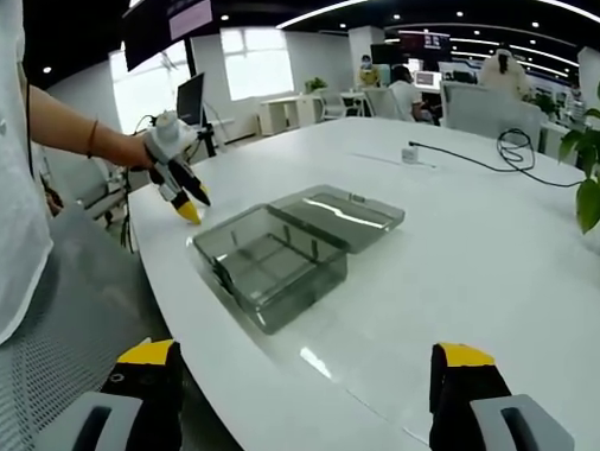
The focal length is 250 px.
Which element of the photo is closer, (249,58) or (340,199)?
(340,199)

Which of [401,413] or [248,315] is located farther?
[248,315]

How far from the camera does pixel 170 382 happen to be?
0.255ft

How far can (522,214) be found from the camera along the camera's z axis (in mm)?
318

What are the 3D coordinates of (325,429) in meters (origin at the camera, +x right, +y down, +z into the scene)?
(0.017, 0.148, 0.138)

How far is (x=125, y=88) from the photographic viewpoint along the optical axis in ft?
11.07

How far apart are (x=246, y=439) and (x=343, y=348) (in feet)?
0.38

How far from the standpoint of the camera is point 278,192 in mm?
508

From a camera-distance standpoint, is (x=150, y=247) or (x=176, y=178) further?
(x=176, y=178)

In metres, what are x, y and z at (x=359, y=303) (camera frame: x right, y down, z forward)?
(0.061, 0.079, 0.241)

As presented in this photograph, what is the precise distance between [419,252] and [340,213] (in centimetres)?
12.2

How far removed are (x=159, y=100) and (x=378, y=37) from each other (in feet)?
16.84

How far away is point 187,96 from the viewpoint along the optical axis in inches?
36.89

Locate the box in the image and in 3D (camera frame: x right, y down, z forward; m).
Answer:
(272,258), at (-0.036, 0.042, 0.324)

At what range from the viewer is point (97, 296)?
208 mm

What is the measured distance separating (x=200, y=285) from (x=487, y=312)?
334 mm

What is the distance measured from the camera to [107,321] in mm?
192

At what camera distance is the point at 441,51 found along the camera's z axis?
6.264 feet
